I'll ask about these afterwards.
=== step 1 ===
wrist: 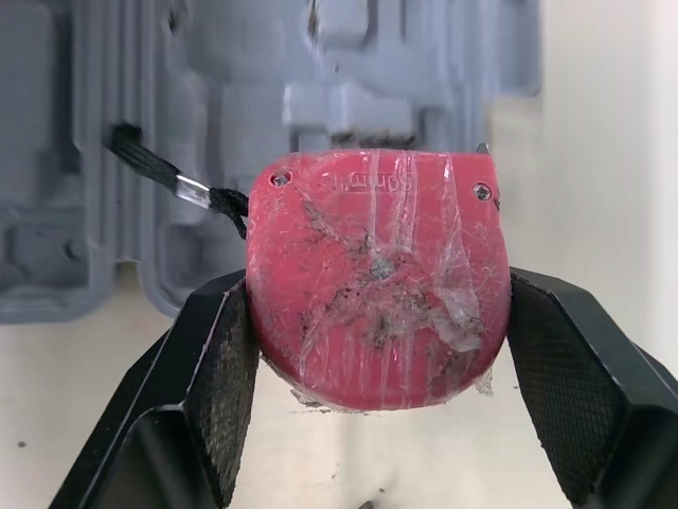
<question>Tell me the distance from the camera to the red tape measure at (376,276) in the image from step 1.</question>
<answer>Its depth is about 0.085 m.</answer>
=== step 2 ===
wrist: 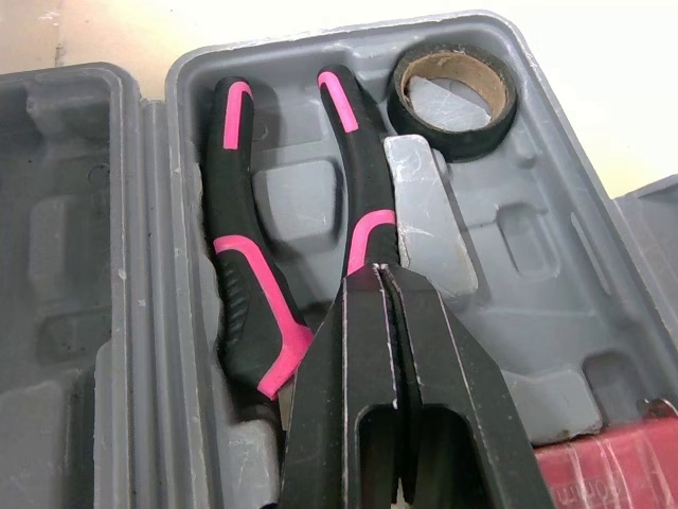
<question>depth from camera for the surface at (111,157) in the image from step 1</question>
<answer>Estimated at 0.131 m.</answer>
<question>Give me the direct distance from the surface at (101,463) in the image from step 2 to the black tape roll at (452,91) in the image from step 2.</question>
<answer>The distance is about 0.140 m.</answer>
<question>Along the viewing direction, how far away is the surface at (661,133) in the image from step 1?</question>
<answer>Its depth is about 0.185 m.</answer>
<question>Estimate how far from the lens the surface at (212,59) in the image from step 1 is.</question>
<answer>About 0.142 m.</answer>
